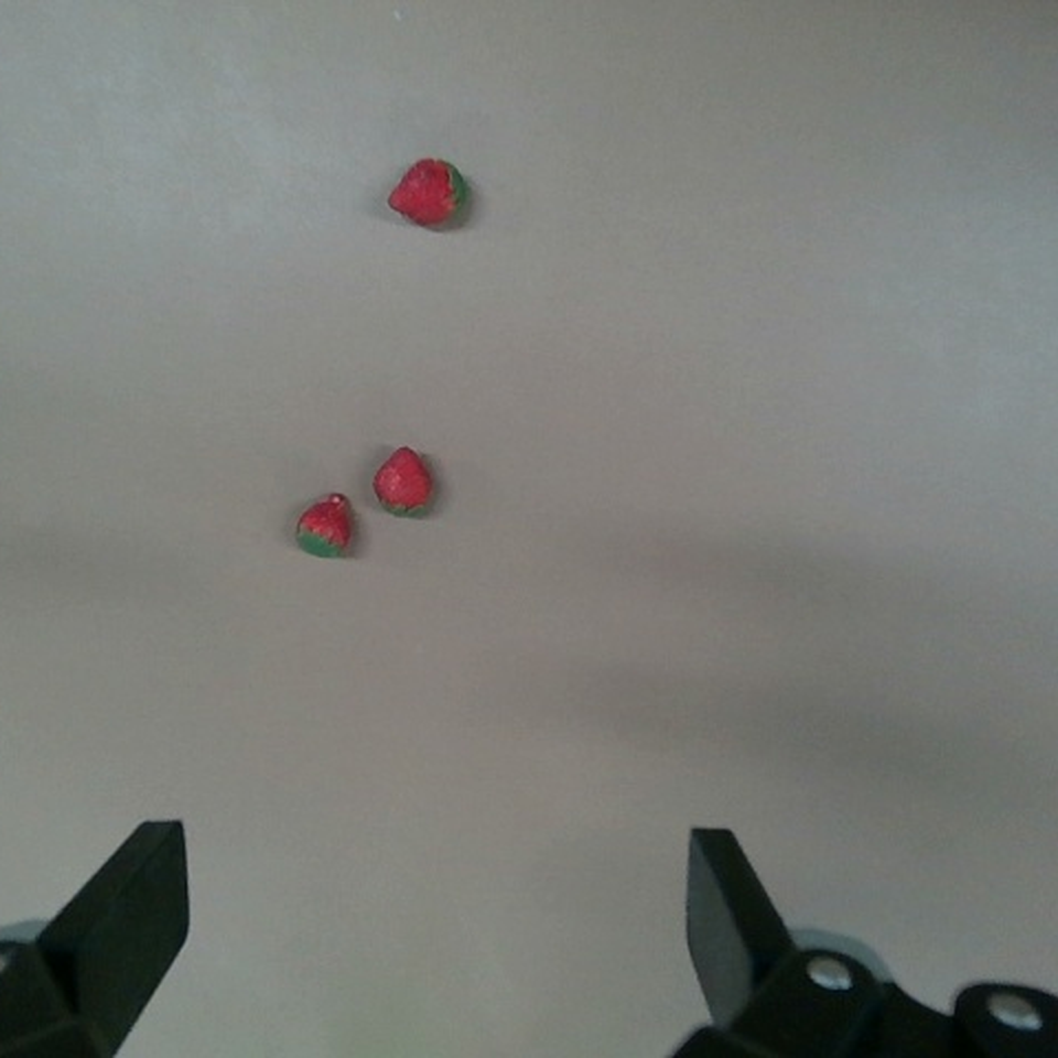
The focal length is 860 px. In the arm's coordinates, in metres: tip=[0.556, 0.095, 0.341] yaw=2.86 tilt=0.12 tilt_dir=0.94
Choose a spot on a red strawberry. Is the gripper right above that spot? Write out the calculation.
Red strawberry: pixel (430, 192)
Going straight down, the gripper lands at: (499, 504)
Gap right in the picture ≈ -0.032 m
Gap up in the picture ≈ 0.167 m
Picture right, in the arm's axes = (cos(yaw), sin(yaw)) = (cos(2.86), sin(2.86)) = (-0.961, 0.278)
Picture up, in the arm's axes = (-sin(yaw), cos(yaw)) = (-0.278, -0.961)
Move = gap right × picture right + gap up × picture up = -0.032 × (-0.961, 0.278) + 0.167 × (-0.278, -0.961) = (-0.016, -0.169) m
New position = tip + move = (0.556, 0.095) + (-0.016, -0.169) = (0.540, -0.074) m
Distance to move = √((-0.016)² + (-0.169)²) = 0.170 m
Lined up (within 0.02 m)? 0.170 ≥ 0.02, so no
